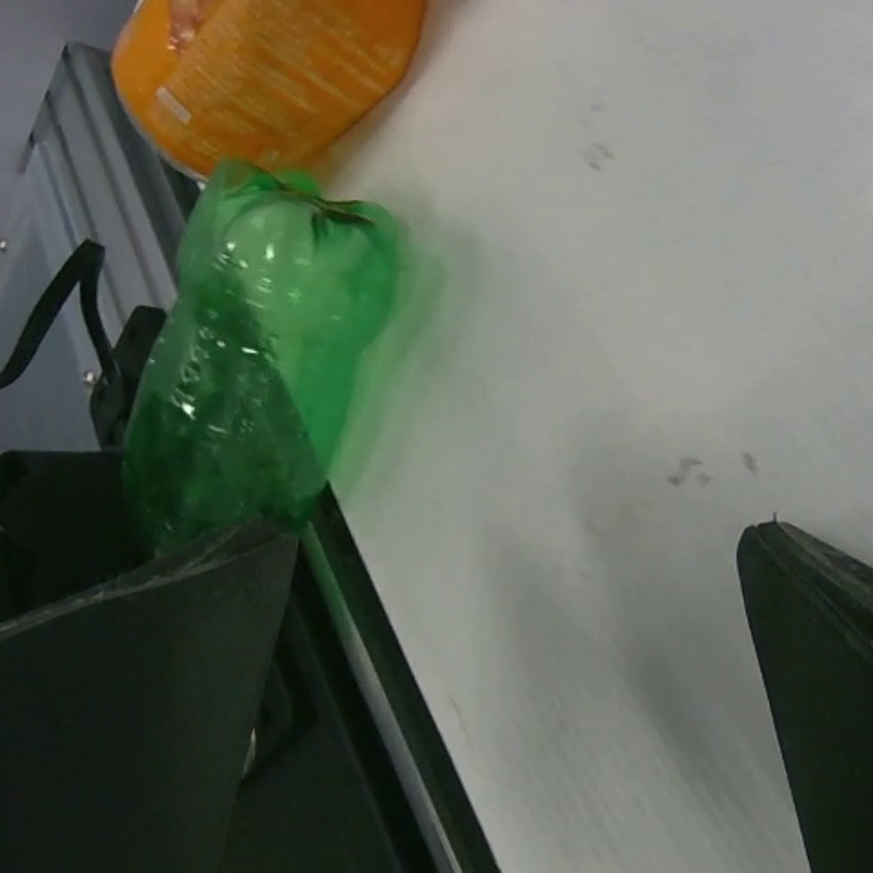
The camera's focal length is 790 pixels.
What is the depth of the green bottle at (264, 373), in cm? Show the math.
Actual size ≈ 6.0 cm
Edge pixels: (155, 342), (351, 399)
Size in pixels = √((351 − 155)² + (399 − 342)²) = 204 px
Distance from the camera = focal length × actual size ÷ size in pixels = 790 × 6.0 ÷ 204 = 23.2 cm
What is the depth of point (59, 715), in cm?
7.7
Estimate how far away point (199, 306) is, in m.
0.225
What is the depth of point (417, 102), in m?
0.243
